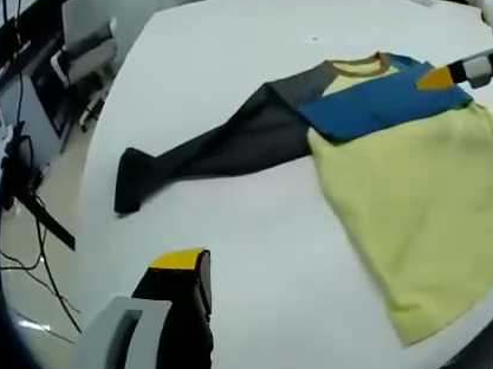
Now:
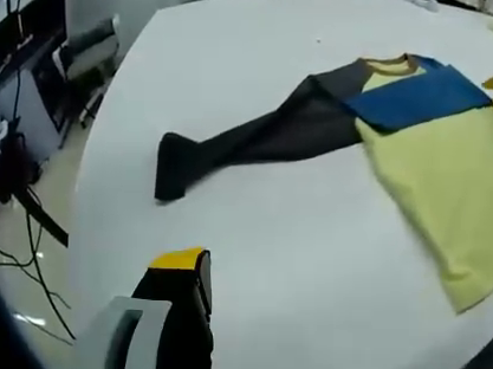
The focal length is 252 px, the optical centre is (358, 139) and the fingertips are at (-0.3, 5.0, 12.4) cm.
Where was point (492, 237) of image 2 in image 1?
[458, 256]
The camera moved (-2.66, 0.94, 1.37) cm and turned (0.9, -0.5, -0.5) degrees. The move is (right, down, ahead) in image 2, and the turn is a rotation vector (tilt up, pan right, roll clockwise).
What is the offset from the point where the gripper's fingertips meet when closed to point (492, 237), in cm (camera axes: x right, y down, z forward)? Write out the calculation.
Same point in image 1: (458, 256)
Lens distortion: too large to triangulate
Depth ≈ 24.3 cm
Right of the camera ≈ 15.4 cm
Down from the camera ≈ 11.2 cm
Offset = (right, down, depth) - fingertips = (15.4, 11.2, 24.3) - (-0.3, 5.0, 12.4) = (15.7, 6.2, 11.9) cm
Is that point where the fingertips would close? no
